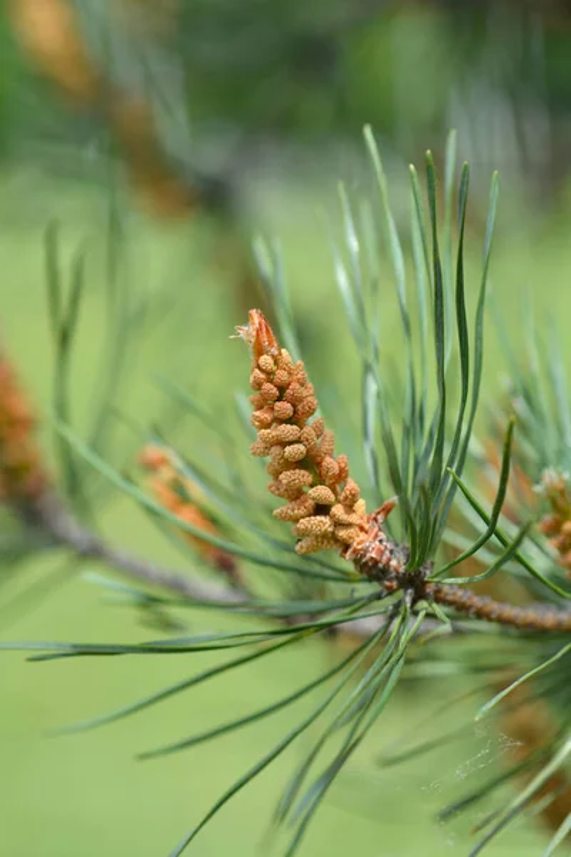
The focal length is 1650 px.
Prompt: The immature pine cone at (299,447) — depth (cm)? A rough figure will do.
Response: 22

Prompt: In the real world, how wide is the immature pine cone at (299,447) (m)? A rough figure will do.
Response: 0.01

